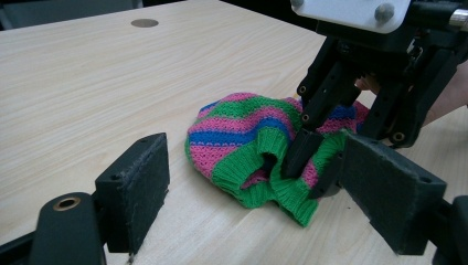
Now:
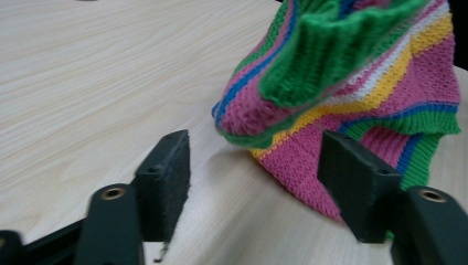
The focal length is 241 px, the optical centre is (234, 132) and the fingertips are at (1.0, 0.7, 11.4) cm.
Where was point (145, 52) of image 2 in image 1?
[190, 64]
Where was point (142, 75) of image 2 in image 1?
[189, 80]
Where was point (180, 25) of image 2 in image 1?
[217, 45]
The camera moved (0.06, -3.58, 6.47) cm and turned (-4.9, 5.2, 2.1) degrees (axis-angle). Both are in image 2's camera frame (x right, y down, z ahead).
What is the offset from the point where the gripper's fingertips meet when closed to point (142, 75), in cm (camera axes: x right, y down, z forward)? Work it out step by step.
In image 1: (189, 80)
Lens distortion: small
Corrected for the turn = (189, 80) rotated by (4.9, -5.2, -2.1) degrees = (162, 59)
Shift in x = 162 - 142 = 20 px
Pixels from centre = 162 - 234 = -72 px
Depth = (focal length * move right - pixels from centre * move ahead) / shift = (241 * 0.06 - (-72) * 6.47) / 20 = (14.46 - (-465.84)) / 20 = 480.3 / 20 = 24.0 cm
Right of the camera = (x - centre x) * depth / focal length = (142 - 234) * 24.0 / 241 = -9.2 cm
Down from the camera = (y - centre y) * depth / focal length = (75 - 132) * 24.0 / 241 = -5.7 cm
From the fingertips = (right, down, depth) - fingertips = (-9.2, -5.7, 24.0) - (1.0, 0.7, 11.4) = (-10.2, -6.4, 12.6) cm
Between the fingers? no
